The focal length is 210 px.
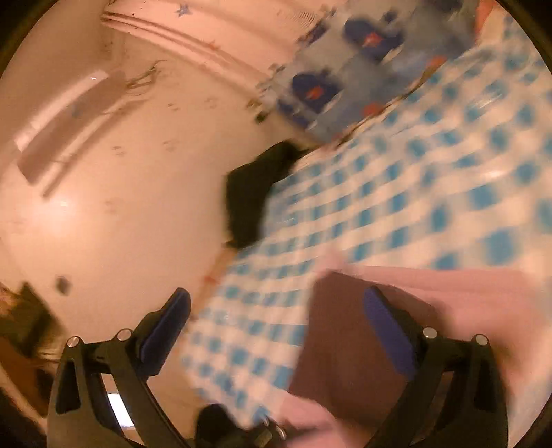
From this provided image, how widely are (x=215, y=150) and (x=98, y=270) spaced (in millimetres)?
1025

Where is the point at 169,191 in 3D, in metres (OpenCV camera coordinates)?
(-0.613, -0.230, 1.090)

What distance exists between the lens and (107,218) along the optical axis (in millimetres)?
871

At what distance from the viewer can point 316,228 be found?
723 millimetres

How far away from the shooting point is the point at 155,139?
1.112m

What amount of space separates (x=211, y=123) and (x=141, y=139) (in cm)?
50.6

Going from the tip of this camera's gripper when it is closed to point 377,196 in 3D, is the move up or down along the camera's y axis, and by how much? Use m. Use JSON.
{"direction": "up", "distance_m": 0.134}

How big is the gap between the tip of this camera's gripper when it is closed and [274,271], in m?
0.636

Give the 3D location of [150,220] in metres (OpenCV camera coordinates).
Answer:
(-0.680, -0.057, 0.996)

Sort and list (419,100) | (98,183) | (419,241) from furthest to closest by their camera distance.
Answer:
1. (98,183)
2. (419,100)
3. (419,241)

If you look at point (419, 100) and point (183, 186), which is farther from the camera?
point (183, 186)

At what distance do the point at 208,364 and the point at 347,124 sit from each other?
121.4 cm

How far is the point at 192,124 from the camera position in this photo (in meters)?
1.260

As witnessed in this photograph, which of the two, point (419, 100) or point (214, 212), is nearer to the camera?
point (419, 100)

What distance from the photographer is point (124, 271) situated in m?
0.861

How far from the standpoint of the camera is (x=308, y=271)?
0.599m

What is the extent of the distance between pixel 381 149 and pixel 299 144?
1.835 feet

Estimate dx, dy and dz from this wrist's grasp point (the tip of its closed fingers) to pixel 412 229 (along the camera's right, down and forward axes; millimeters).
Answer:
(278, -40, 248)

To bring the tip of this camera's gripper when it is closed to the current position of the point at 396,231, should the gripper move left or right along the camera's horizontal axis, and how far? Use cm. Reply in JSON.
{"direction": "right", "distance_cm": 26.3}

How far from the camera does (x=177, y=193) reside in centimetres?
111.1

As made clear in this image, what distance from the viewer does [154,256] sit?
3.156ft

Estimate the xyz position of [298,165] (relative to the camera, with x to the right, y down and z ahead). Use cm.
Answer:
(9.9, -30.4, 95.1)

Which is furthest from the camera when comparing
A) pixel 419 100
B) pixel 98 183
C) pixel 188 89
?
pixel 188 89

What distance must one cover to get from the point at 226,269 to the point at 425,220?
2.800ft

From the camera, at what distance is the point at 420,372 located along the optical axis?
0.049 metres

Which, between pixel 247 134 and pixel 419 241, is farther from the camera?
pixel 247 134

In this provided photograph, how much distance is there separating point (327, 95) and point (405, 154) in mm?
588
